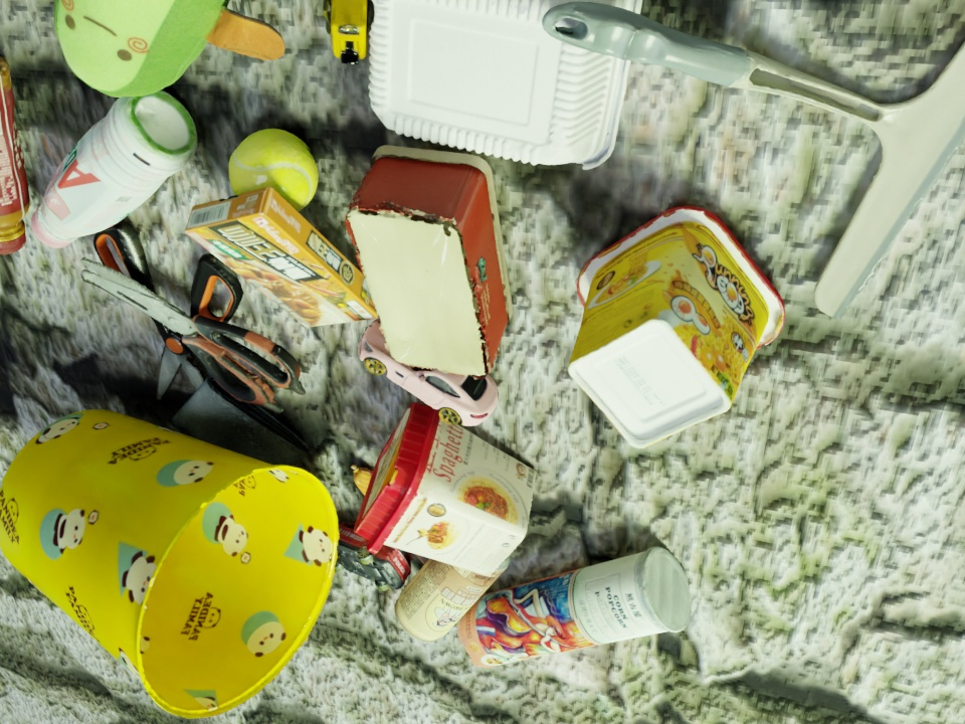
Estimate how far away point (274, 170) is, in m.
0.65
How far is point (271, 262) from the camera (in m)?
0.69
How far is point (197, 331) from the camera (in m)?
0.82
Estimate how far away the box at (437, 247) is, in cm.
64.5
